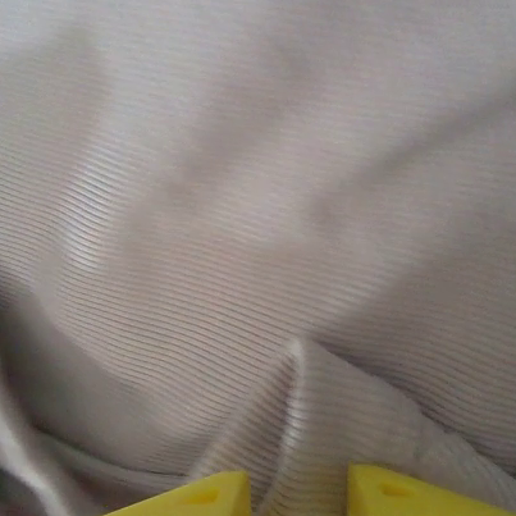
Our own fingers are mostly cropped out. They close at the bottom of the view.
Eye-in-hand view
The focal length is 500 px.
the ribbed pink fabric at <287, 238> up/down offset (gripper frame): 4 centimetres up
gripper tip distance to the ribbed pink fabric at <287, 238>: 5 centimetres
